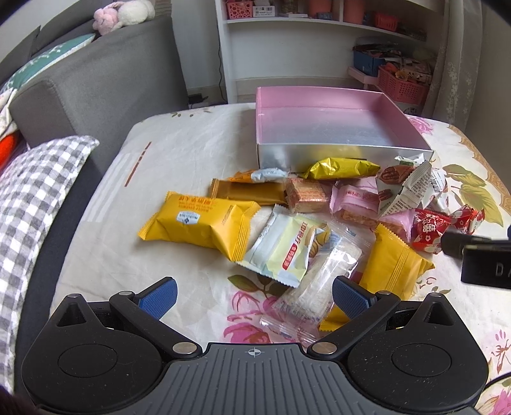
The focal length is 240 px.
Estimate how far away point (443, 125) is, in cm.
39.6
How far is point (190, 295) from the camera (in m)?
0.21
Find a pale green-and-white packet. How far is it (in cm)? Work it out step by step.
Position in the image: (283, 247)
Opposite edges: (260, 233), (309, 256)
Size in the image = sqrt((309 - 260)^2 + (256 - 233)^2) = 54 px
True size ≈ 5.2 cm
Depth = focal length * true size / size in the image = 240 * 5.2 / 54 = 23.1 cm
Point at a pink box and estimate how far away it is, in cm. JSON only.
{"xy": [339, 153], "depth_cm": 27.2}
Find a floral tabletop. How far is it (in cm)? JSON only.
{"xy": [179, 153], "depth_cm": 34.4}
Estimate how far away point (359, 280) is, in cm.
20.3
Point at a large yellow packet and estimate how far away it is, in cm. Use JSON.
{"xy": [200, 225], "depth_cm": 21.4}
